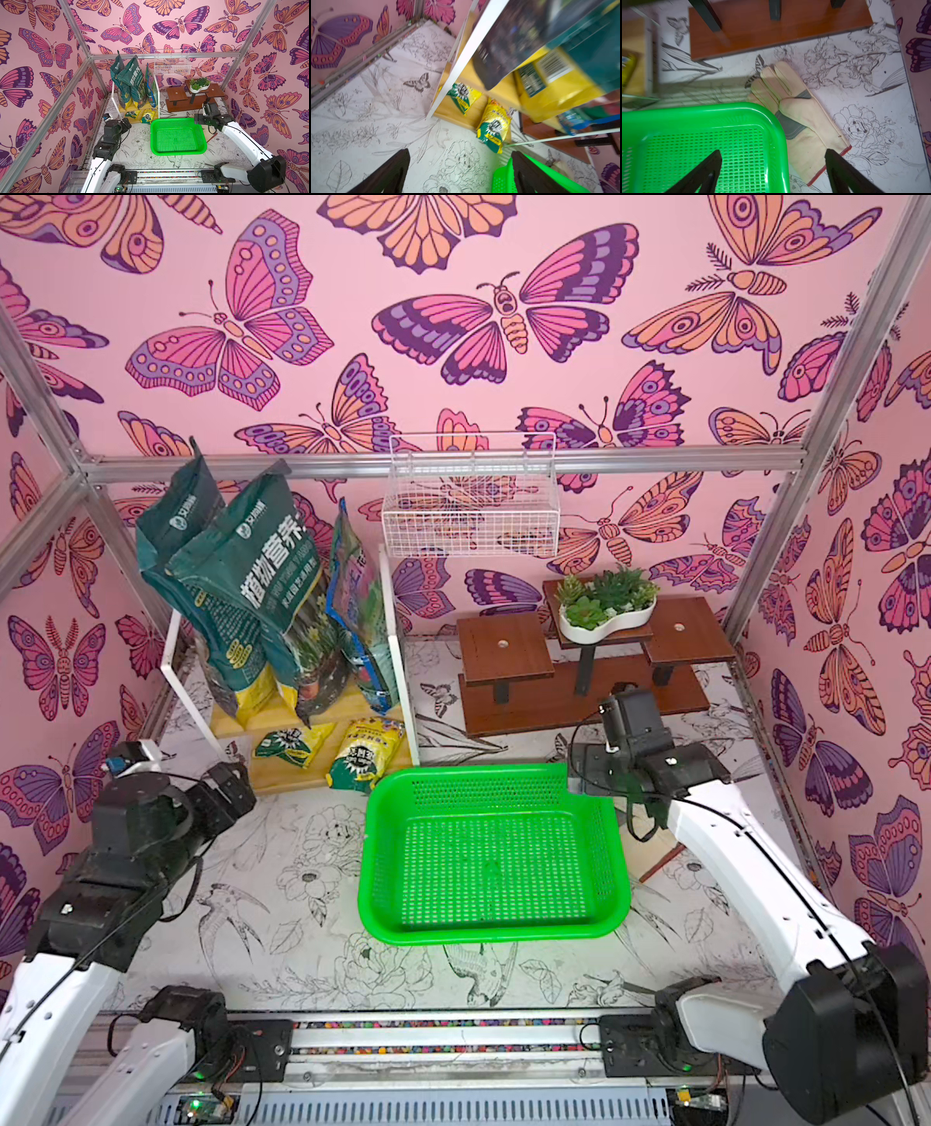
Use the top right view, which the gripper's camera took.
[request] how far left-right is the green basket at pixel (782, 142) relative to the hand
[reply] 1.2 cm to the right
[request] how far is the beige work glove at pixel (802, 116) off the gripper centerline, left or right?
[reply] 6.2 cm to the right
